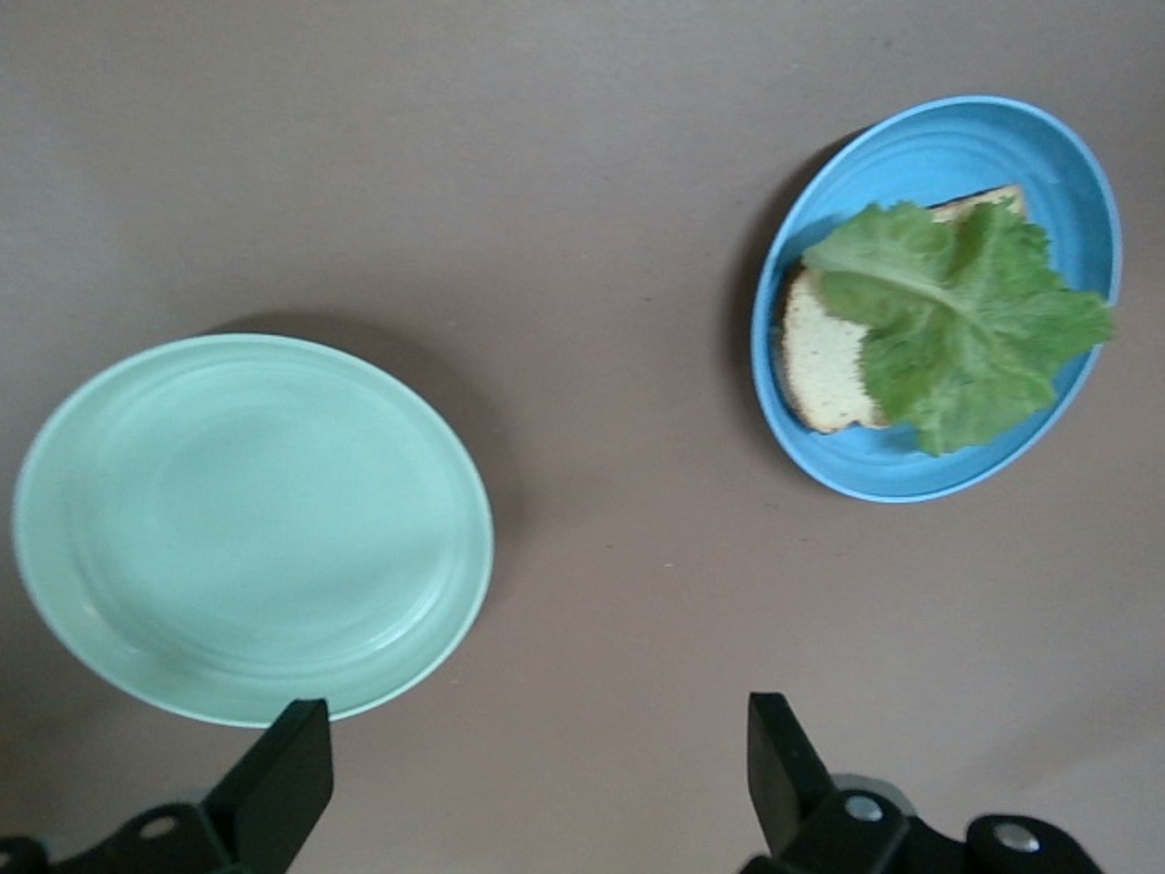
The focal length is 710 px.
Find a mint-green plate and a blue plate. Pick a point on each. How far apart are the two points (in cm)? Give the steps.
Mint-green plate: pixel (252, 528), depth ~ 33.4 cm
Blue plate: pixel (943, 150), depth ~ 33.1 cm
Offset across the image ~ 37.4 cm
Depth offset = 33.4 - 33.1 = 0.3 cm
Total distance = sqrt(offset across the image**2 + depth offset**2) = sqrt(37.4**2 + 0.3**2) = 37.4 cm
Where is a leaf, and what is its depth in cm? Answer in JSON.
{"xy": [965, 308], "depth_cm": 32.6}
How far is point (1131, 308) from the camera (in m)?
0.394
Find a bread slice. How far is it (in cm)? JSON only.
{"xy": [820, 365], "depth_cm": 34.7}
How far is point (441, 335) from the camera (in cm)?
32.5
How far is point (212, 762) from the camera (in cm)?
38.0
